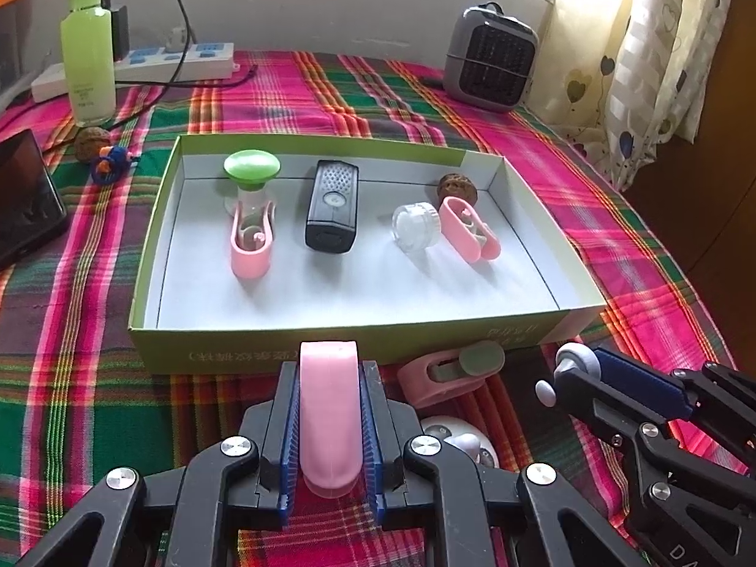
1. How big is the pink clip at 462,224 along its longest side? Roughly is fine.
I'd guess 2 inches.
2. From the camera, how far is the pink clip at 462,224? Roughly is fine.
It's about 9 inches away.
